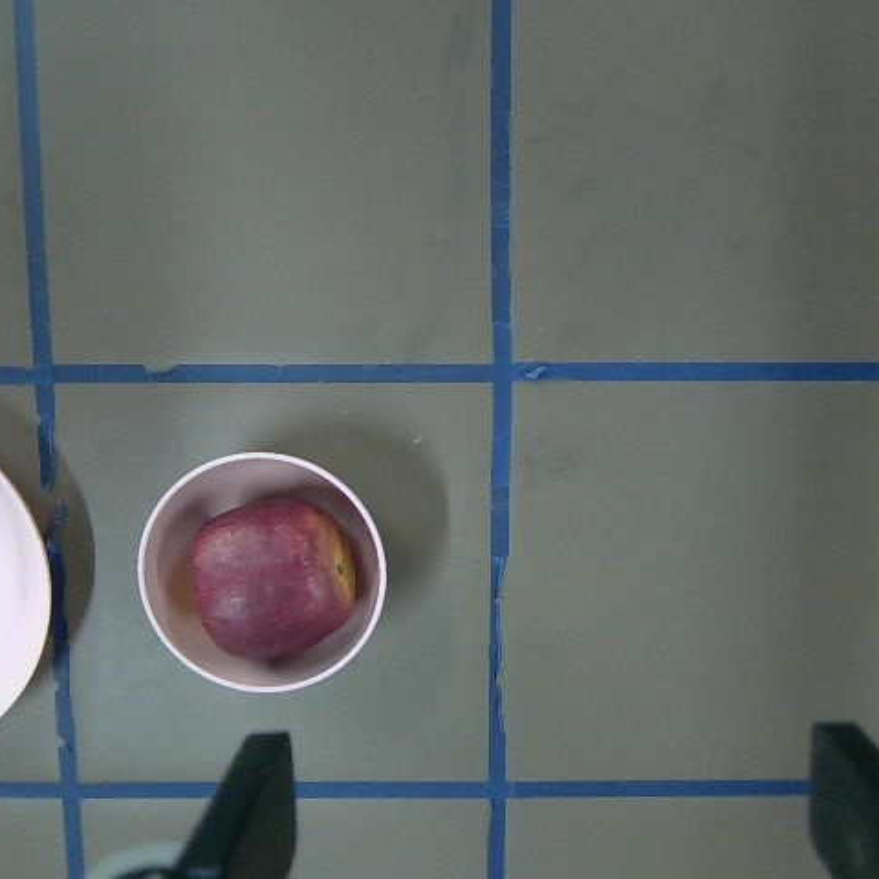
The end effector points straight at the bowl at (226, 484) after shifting 14.5 centimeters to the left and 0.8 centimeters up.
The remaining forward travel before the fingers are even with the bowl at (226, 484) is 27.1 centimeters.
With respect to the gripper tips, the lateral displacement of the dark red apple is 11.4 centimeters to the left.
